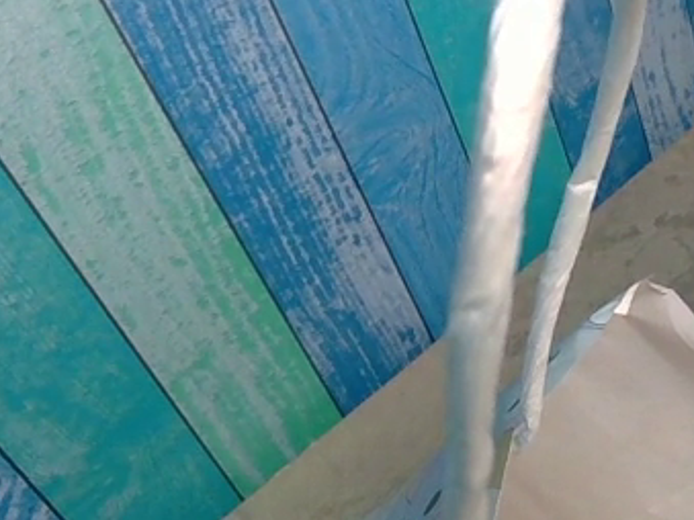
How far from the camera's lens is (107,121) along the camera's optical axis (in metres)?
0.49

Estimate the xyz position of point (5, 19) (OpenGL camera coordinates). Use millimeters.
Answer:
(-182, 128, -453)

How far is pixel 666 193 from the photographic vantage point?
2.150 feet

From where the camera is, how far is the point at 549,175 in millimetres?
671

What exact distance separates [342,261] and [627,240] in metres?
0.23

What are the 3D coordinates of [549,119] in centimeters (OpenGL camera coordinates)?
(17.0, 11.7, -65.9)

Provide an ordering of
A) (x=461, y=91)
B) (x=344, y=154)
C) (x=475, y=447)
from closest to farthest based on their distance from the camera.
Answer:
(x=475, y=447), (x=344, y=154), (x=461, y=91)

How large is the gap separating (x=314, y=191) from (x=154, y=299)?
5.12 inches

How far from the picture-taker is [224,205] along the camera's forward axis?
0.54m

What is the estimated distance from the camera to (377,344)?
2.020ft

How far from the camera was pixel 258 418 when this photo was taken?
57.7 cm

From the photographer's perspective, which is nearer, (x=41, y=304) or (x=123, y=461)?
(x=41, y=304)

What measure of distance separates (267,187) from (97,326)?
0.14 m

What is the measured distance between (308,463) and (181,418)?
0.09 m

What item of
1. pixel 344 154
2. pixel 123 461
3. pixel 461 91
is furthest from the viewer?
pixel 461 91

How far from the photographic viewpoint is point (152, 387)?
1.753ft

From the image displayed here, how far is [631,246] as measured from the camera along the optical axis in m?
0.61

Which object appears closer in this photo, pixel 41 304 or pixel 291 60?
pixel 41 304

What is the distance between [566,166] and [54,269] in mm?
416

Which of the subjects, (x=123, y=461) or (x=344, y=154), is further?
(x=344, y=154)

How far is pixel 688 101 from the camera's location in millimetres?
742

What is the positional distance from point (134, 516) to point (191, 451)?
0.181 ft

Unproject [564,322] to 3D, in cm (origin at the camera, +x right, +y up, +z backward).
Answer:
(16.0, -4.6, -57.5)
